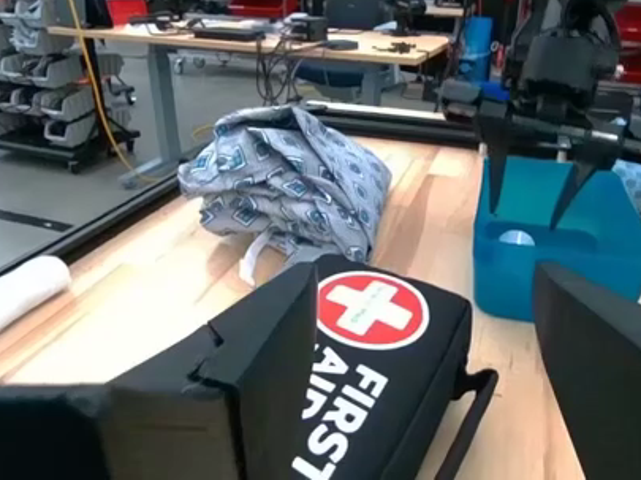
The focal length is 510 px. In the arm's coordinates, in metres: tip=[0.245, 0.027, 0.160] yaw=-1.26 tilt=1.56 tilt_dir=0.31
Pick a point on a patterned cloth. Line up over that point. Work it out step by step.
Patterned cloth: pixel (284, 178)
Spot straight below the gripper: below the picture
Error right in the picture ~ -0.087 m
Error up in the picture ~ 0.315 m
Picture right, in the arm's axes = (cos(yaw), sin(yaw)) = (cos(-1.26), sin(-1.26)) = (0.306, -0.952)
Picture up, in the arm's axes = (-sin(yaw), cos(yaw)) = (0.952, 0.306)
Move = error right * picture right + error up * picture up = -0.087 * (0.306, -0.952) + 0.315 * (0.952, 0.306) = (0.273, 0.179) m
Goal = tip + move = (0.245, 0.027) + (0.273, 0.179) = (0.518, 0.206) m
Length of the move = sqrt(0.273**2 + 0.179**2) = 0.326 m
Lined up before moving (within 0.02 m)? 0.326 >= 0.02, so no
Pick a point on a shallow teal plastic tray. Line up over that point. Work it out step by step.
Shallow teal plastic tray: pixel (600, 243)
Spot straight below the gripper: below the picture
Error right in the picture ~ 0.204 m
Error up in the picture ~ 0.341 m
Picture right, in the arm's axes = (cos(yaw), sin(yaw)) = (cos(-1.26), sin(-1.26)) = (0.306, -0.952)
Picture up, in the arm's axes = (-sin(yaw), cos(yaw)) = (0.952, 0.306)
Move = error right * picture right + error up * picture up = 0.204 * (0.306, -0.952) + 0.341 * (0.952, 0.306) = (0.387, -0.090) m
Goal = tip + move = (0.245, 0.027) + (0.387, -0.090) = (0.632, -0.063) m
Length of the move = sqrt(0.387**2 + (-0.090)**2) = 0.397 m
Lined up before moving (within 0.02 m)? 0.397 >= 0.02, so no
